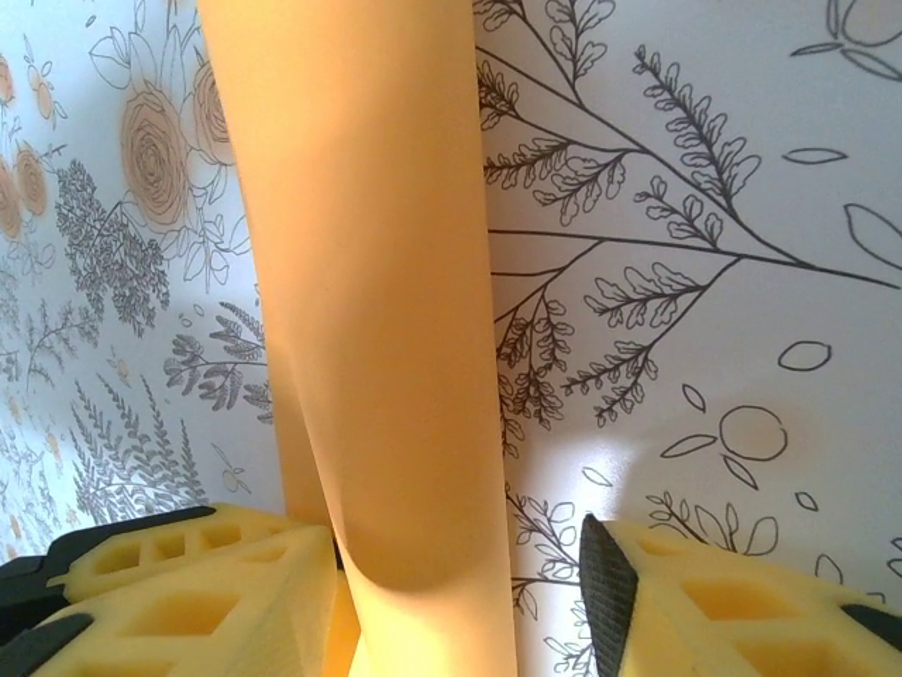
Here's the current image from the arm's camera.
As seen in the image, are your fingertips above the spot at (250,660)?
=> yes
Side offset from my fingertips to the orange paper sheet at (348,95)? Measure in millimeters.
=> left by 16 mm
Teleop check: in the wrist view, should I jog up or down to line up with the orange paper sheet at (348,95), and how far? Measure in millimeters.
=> up by 70 mm
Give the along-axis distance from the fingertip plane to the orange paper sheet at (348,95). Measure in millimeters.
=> about 14 mm
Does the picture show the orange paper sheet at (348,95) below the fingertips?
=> no
